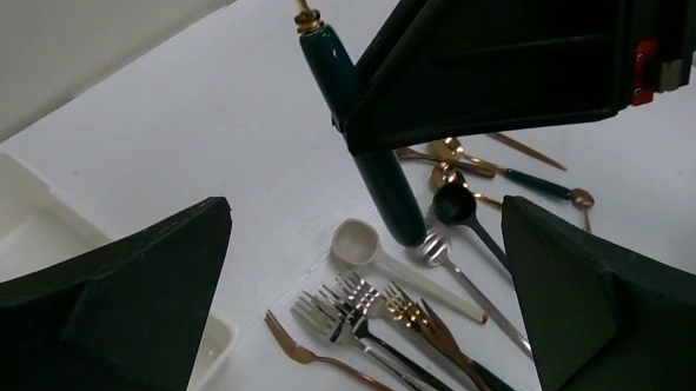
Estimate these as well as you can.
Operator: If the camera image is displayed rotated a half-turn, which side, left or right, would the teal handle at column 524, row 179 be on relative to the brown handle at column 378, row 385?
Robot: left
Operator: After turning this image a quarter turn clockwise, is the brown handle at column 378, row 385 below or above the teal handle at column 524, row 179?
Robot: above
